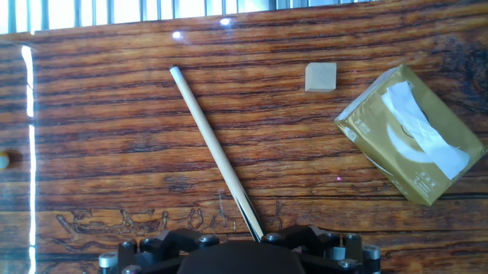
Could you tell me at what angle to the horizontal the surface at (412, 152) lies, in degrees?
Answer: 33 deg
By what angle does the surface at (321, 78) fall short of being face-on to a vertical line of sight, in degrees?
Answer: 1 deg
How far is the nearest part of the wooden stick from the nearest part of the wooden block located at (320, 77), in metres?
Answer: 0.122 m
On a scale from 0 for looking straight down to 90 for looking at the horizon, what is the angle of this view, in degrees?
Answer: 0 deg
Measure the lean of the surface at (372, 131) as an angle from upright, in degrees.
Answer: 85 deg
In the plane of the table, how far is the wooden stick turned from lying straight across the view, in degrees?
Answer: 63 deg
